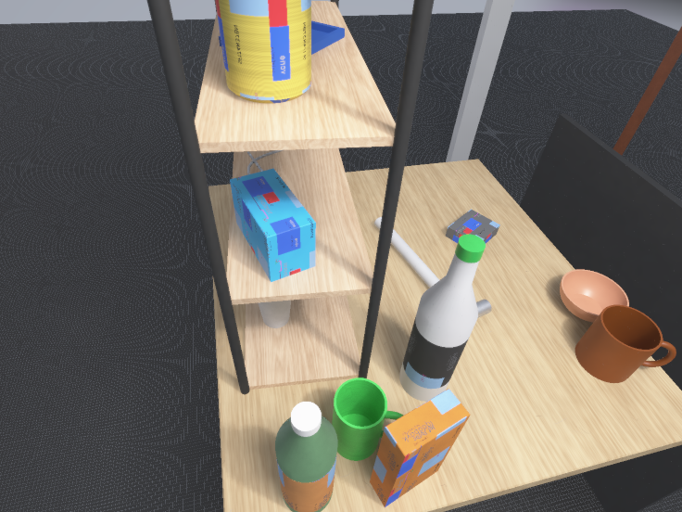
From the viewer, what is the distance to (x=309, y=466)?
0.434 meters

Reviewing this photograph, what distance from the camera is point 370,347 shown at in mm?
613

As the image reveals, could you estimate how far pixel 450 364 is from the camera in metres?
0.592

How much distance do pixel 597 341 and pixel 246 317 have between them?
1.901 feet

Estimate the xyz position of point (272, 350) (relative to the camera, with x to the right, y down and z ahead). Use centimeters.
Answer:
(-11.3, 15.6, 70.1)

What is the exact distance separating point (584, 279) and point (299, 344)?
566 millimetres

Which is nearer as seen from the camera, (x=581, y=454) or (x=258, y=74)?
(x=258, y=74)

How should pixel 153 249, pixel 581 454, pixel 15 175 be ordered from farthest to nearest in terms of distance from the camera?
pixel 15 175 → pixel 153 249 → pixel 581 454

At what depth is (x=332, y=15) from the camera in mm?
640

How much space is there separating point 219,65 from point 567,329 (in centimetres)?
71.7

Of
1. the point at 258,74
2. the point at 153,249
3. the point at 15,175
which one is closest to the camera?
the point at 258,74

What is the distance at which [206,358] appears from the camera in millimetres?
1479

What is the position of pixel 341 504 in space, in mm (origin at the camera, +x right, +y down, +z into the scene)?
(1, 323, 553)

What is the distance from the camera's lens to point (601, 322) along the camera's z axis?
0.669 m

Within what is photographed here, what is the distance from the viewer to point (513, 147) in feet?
8.663

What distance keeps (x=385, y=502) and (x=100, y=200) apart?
6.739 ft

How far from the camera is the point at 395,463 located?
0.462m

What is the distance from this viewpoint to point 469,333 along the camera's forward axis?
0.551 meters

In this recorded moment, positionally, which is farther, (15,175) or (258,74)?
(15,175)

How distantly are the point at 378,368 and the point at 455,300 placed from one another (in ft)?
0.781

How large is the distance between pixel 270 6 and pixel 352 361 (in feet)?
1.698

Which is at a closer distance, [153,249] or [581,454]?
[581,454]

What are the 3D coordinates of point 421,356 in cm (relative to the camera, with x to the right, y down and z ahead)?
(11.2, 14.0, 59.1)
